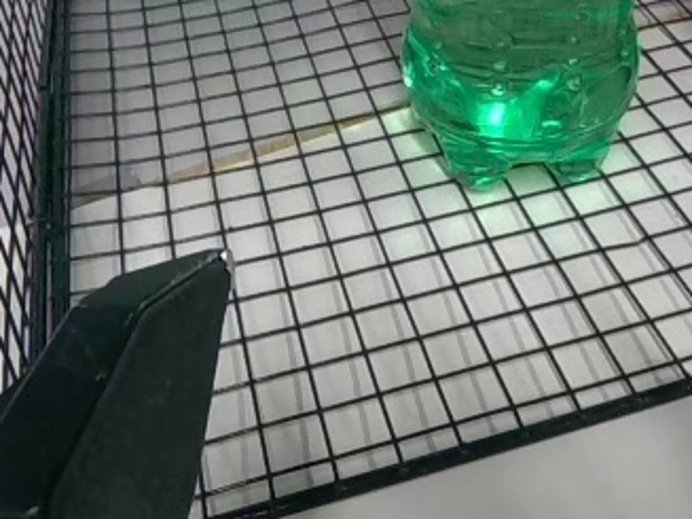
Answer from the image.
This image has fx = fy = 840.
(1) Give me the difference in range between the point at (451, 439) and the point at (161, 458), the first being farther. Measure in m. A rough figure will do. Number only.
Solution: 0.09
(2) Give me the difference in range between the point at (616, 418) and the point at (193, 471), the first being farther. Measure in m. A rough figure will do. Number only.
Solution: 0.08
(3) Find out if the point at (432, 79) is farther than 0.09 m from the camera
Solution: yes
(4) So how far away from us is the point at (297, 299) in this picture? Measure in m. A rough figure will do. Number only.
Solution: 0.21
